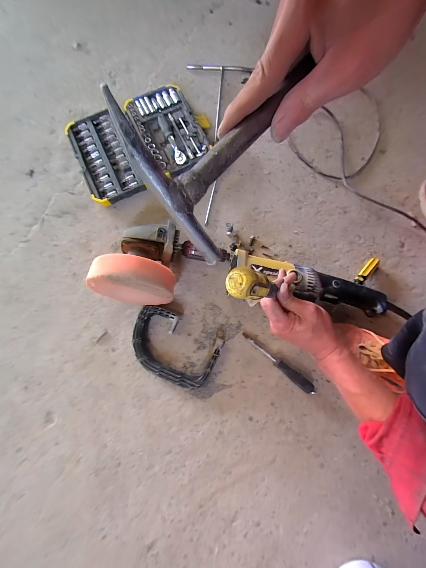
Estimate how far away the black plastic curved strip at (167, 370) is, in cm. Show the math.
Edge pixels: (133, 328), (214, 367)
Actual size parallel to the image plane ≈ 18.0 cm
Size in the image = √((214 - 133)² + (367 - 328)²) = 90 px
Focal length ≈ 230 px
Distance from the camera = focal length × actual size / size in the image = 230 × 18.0 / 90 = 46.0 cm
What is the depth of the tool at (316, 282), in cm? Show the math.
Edge pixels: (229, 271), (385, 312)
Actual size parallel to the image plane ≈ 33.1 cm
Size in the image = √((385 - 229)² + (312 - 271)²) = 161 px
Distance from the camera = focal length × actual size / size in the image = 230 × 33.1 / 161 = 47.3 cm
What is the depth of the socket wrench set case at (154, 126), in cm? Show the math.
Edge pixels: (81, 172), (209, 120)
Actual size parallel to the image plane ≈ 33.2 cm
Size in the image = √((209 - 81)² + (172 - 120)²) = 138 px
Distance from the camera = focal length × actual size / size in the image = 230 × 33.2 / 138 = 55.3 cm
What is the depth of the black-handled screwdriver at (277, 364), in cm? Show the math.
Edge pixels: (243, 332), (314, 393)
Actual size parallel to the image plane ≈ 18.9 cm
Size in the image = √((314 - 243)² + (393 - 332)²) = 94 px
Distance from the camera = focal length × actual size / size in the image = 230 × 18.9 / 94 = 46.2 cm
